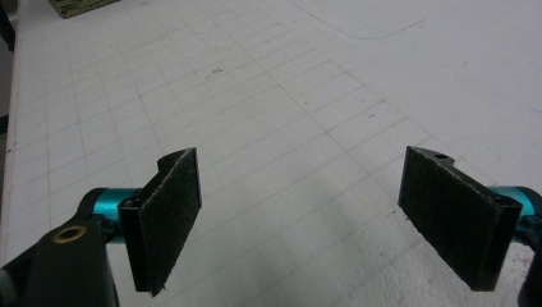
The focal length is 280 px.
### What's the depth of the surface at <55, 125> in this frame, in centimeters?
roughly 21.3 centimeters

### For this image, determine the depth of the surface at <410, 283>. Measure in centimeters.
roughly 11.8 centimeters

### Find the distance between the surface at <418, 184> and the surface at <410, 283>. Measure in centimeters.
roughly 5.2 centimeters

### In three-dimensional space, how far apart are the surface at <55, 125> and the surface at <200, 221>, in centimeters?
roughly 15.6 centimeters

